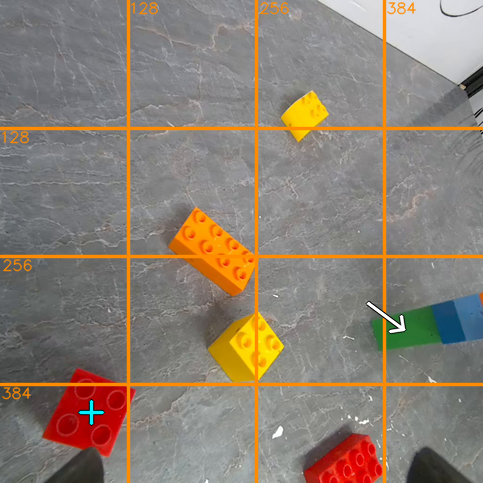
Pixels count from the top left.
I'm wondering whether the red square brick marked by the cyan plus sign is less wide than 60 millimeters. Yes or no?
yes
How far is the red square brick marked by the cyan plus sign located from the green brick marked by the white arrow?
approx. 265 millimeters
